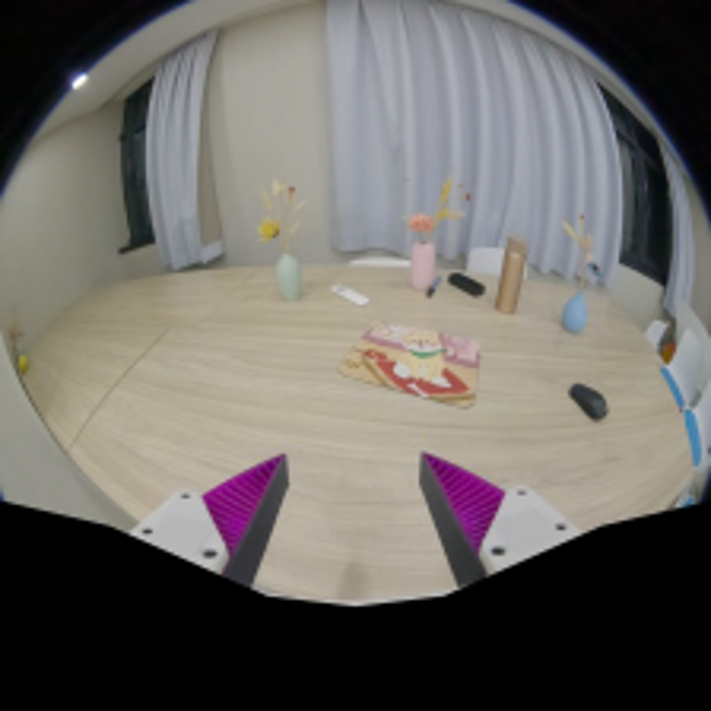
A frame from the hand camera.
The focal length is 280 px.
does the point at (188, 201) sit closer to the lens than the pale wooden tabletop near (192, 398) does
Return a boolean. False
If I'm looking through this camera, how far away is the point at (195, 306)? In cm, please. 78.9 cm.
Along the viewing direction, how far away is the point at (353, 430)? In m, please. 0.416 m.
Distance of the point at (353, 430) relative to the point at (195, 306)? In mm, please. 696 mm.
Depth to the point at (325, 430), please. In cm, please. 41.7 cm.
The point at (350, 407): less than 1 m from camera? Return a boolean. True
